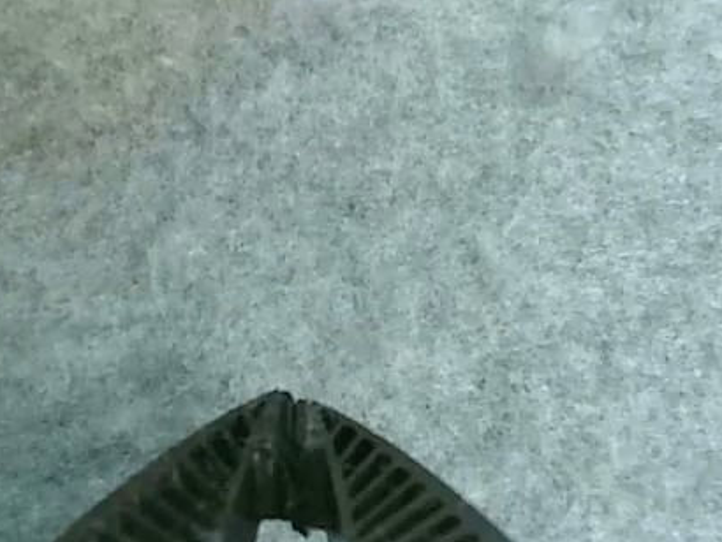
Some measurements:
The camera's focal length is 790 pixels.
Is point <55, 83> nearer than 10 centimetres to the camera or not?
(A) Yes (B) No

(B)

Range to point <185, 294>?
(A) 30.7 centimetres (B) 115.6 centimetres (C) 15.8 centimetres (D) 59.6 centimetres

(C)

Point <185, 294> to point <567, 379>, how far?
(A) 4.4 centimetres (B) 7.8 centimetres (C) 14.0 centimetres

(B)

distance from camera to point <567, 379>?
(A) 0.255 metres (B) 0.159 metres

(B)

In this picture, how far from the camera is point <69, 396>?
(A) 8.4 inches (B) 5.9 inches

(B)

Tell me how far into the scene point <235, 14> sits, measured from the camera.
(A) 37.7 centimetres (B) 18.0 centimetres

(B)

